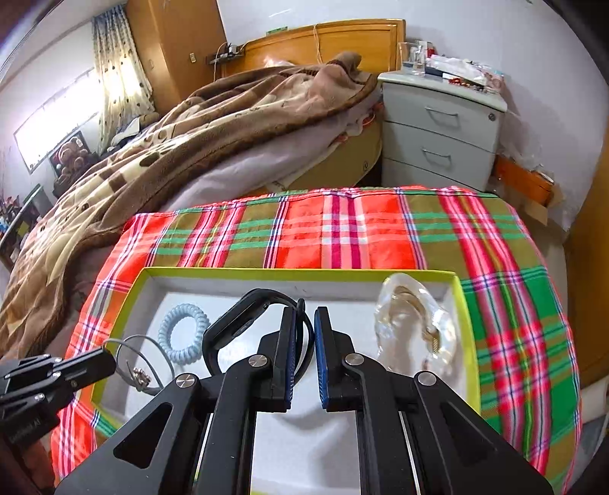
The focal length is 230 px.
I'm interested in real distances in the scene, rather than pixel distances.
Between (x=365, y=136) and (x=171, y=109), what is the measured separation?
179.8 centimetres

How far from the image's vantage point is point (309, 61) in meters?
0.965

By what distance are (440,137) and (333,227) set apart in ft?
1.994

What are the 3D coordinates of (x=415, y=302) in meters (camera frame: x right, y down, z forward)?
(0.070, 0.029, 0.133)

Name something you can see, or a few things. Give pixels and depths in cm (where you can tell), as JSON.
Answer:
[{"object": "black wristband", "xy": [243, 316], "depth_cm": 12.7}, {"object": "thin grey wire bangle", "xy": [140, 358]}]

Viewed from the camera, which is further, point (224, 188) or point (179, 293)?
point (224, 188)

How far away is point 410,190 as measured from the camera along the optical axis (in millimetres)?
246

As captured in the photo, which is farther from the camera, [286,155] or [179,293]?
[286,155]

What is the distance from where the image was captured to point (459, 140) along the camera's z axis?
517mm

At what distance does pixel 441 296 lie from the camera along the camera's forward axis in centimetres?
15.3

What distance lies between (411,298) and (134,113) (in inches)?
104.78

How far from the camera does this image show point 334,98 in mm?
553

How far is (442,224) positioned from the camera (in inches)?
8.25

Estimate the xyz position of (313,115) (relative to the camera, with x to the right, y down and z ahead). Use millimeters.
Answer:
(24, -326, 478)

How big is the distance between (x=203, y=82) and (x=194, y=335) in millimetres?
1955

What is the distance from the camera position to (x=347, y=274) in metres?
0.159

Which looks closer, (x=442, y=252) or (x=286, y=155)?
(x=442, y=252)

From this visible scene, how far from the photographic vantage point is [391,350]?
11.6 centimetres
